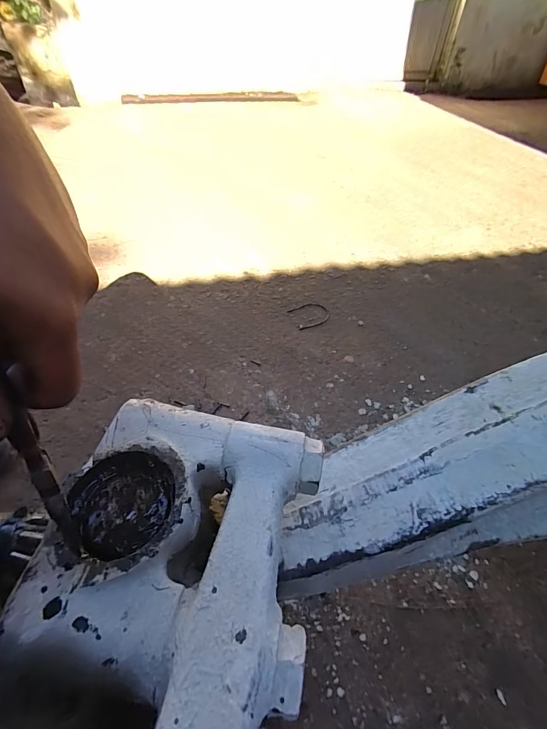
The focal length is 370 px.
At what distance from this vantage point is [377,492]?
0.947ft

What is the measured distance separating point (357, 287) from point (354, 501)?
730 mm

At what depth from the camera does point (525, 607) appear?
0.459 meters

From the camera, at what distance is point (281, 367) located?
29.07 inches

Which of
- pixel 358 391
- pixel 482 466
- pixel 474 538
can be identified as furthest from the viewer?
pixel 358 391

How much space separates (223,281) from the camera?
3.076 feet

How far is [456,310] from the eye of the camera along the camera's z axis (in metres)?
0.866

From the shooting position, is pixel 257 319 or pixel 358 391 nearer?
pixel 358 391

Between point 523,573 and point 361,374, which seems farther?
point 361,374

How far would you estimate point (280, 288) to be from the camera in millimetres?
921

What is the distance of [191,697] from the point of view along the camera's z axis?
0.542 feet

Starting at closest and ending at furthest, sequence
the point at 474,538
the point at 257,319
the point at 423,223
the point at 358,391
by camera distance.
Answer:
the point at 474,538
the point at 358,391
the point at 257,319
the point at 423,223

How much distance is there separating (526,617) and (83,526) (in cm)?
53.0

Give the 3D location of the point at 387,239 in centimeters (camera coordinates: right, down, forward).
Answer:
(34.7, -37.8, 110.9)

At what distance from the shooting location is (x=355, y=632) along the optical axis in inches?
17.22

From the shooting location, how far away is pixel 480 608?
0.456 m

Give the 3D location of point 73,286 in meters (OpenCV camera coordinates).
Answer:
(-0.078, -0.030, 0.143)

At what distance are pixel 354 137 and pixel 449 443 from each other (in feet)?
6.124

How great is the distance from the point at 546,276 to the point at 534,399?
0.947 metres

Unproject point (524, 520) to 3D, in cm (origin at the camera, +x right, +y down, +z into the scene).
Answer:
(20.6, 12.8, 30.1)

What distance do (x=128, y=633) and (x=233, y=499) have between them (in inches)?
3.39

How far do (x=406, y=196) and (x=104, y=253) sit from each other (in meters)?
1.073
